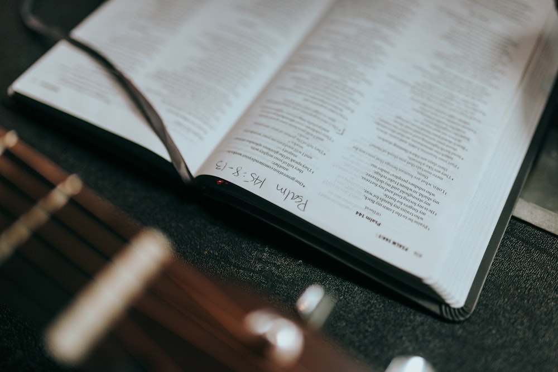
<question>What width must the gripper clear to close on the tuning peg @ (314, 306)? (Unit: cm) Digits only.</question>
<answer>1.6</answer>
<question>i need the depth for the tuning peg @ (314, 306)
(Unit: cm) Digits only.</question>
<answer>18.0</answer>
